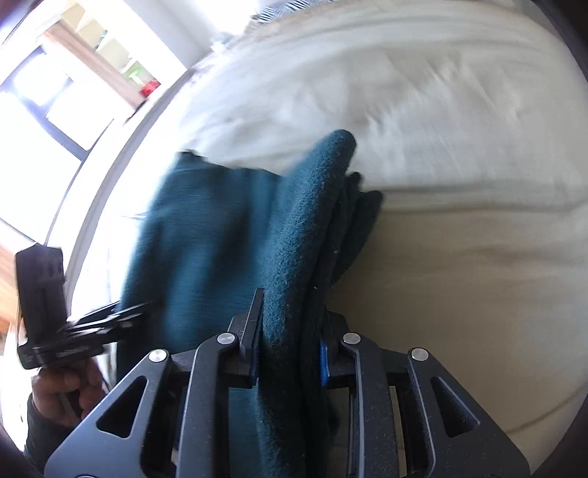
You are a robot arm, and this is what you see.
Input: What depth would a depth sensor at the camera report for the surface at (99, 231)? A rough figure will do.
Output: 41 cm
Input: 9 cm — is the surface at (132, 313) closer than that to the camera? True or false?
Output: False
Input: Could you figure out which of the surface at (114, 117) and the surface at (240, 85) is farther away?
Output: The surface at (114, 117)
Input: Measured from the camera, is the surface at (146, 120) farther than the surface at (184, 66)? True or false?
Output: False
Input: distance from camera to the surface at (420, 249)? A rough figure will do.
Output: 14 cm
